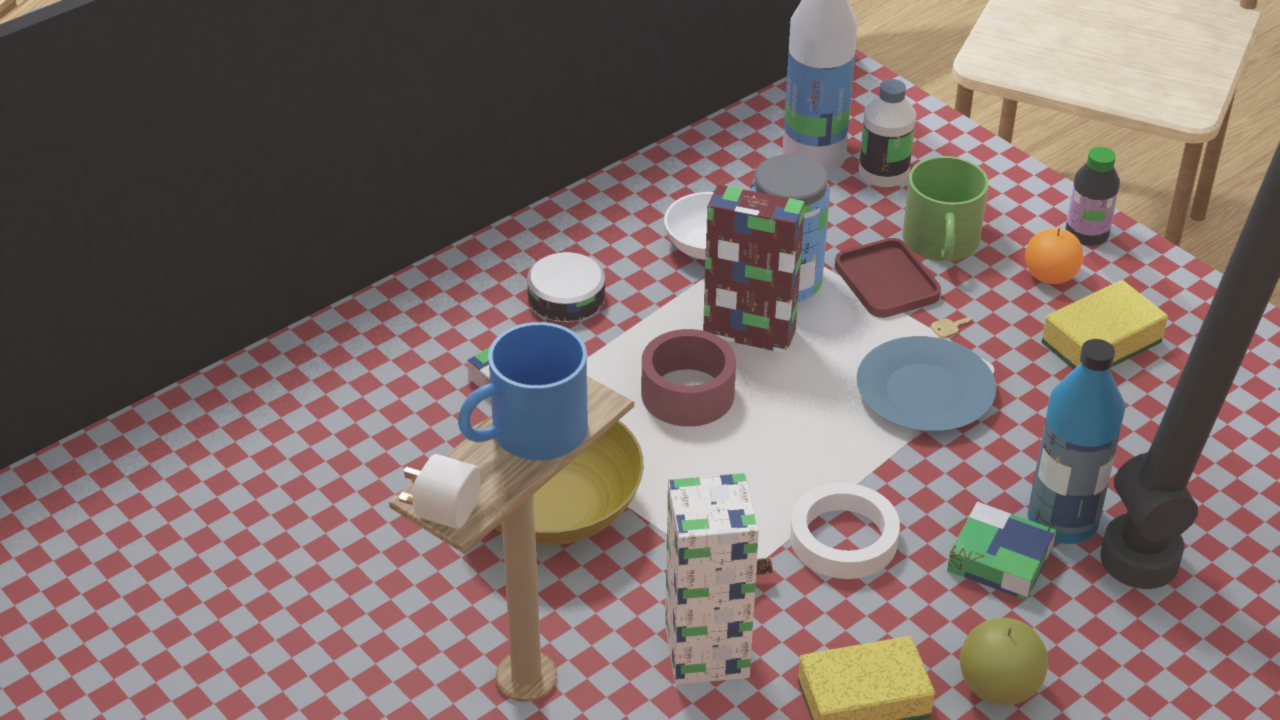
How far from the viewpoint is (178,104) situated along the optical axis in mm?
2038

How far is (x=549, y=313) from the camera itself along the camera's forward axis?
2.220 m

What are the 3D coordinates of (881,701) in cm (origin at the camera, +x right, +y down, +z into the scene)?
(21.3, 30.1, 180.3)

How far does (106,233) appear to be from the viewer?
81.29 inches

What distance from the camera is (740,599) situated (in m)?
1.792

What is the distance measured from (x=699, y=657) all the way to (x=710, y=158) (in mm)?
796

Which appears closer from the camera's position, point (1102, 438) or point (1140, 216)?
point (1102, 438)

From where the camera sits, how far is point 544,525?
2.000m

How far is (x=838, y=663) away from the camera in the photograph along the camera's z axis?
1834 mm

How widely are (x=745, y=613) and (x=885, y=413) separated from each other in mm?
379

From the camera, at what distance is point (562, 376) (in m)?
1.692

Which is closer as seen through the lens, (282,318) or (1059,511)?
(1059,511)

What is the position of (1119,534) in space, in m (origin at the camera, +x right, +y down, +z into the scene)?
(0.458, 0.167, 1.953)

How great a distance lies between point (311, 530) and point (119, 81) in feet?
1.550

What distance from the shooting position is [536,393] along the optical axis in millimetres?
1608

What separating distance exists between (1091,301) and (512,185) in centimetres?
69.4

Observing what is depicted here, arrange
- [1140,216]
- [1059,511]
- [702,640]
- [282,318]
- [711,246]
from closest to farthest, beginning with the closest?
[702,640] → [1059,511] → [711,246] → [282,318] → [1140,216]
